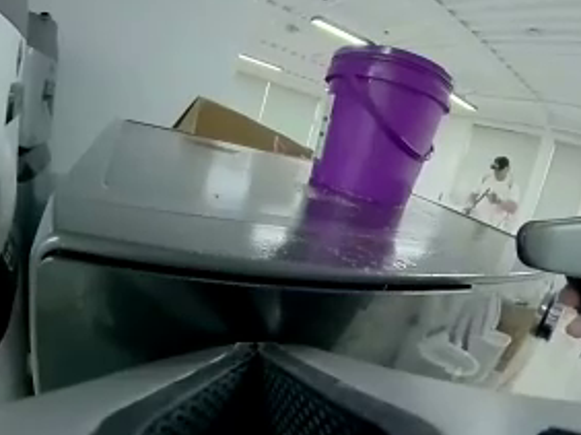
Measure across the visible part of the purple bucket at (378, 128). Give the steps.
True span ≈ 13.5 cm
Edges: (327, 106), (431, 148)
Apparent span = sqrt((431 - 327)^2 + (148 - 106)^2) = 112 px
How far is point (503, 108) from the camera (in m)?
4.265
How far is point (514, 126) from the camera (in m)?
4.632
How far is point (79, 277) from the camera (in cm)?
8.7
